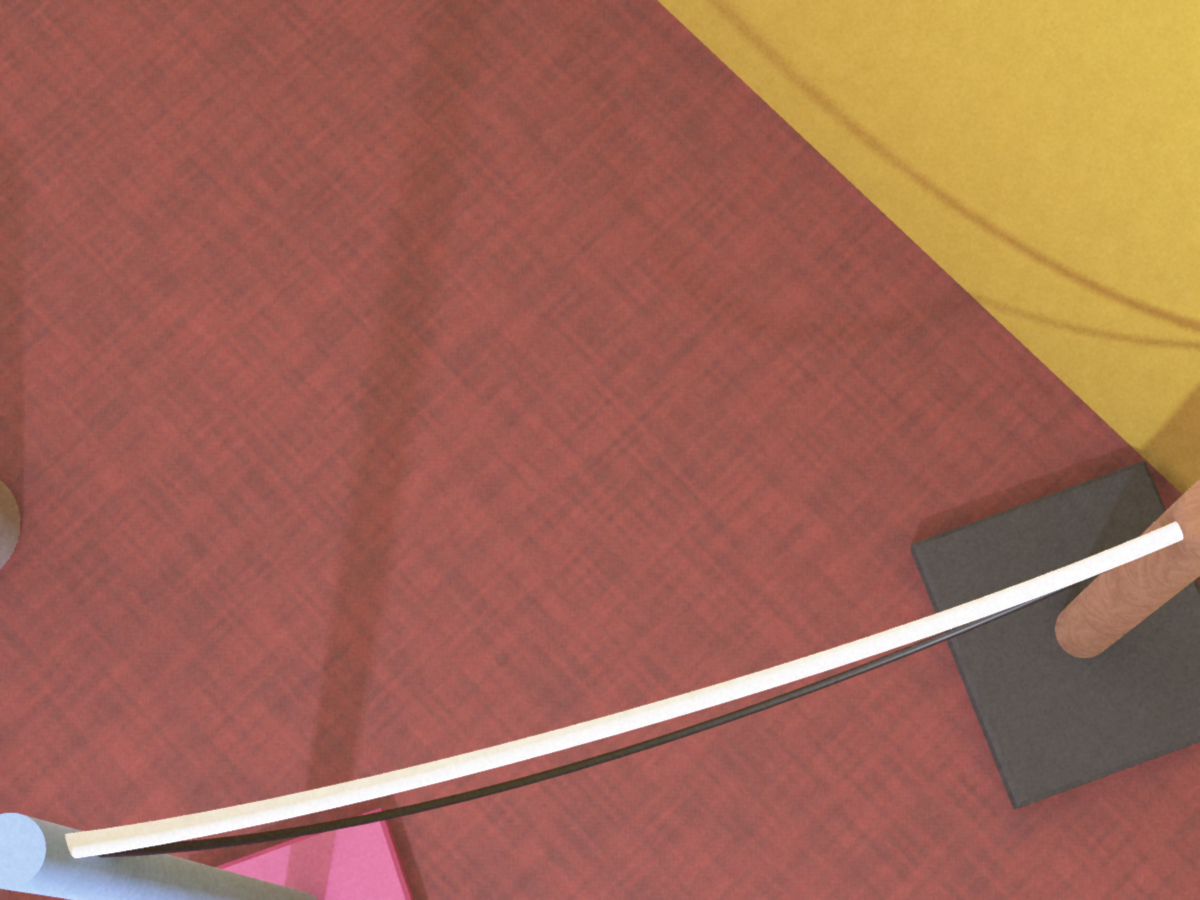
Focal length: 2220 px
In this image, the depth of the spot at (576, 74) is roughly 1.007 metres.
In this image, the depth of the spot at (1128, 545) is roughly 0.710 metres.
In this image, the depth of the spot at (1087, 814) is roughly 0.922 metres.
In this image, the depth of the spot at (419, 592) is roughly 0.952 metres.
